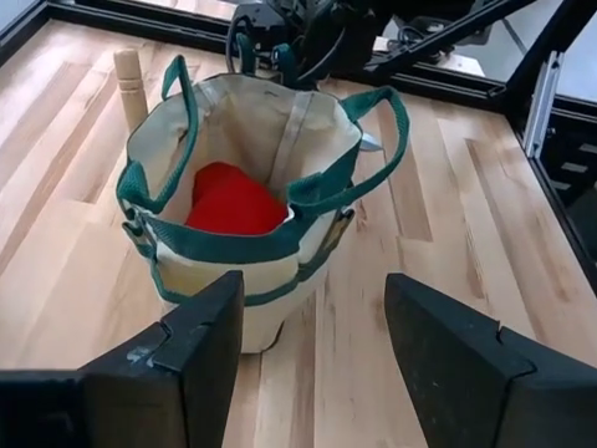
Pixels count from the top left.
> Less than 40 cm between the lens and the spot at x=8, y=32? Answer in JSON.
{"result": false}
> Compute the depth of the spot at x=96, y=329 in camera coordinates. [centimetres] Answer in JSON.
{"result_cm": 30.8}
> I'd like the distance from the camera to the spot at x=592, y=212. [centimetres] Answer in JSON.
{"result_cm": 216.7}
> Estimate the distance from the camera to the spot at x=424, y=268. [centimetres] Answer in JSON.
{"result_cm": 42.8}
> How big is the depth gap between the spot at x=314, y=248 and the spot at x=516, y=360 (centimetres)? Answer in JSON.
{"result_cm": 18.8}
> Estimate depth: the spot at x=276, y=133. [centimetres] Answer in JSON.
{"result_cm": 36.5}
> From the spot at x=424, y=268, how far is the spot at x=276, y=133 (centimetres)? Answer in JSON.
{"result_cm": 20.8}
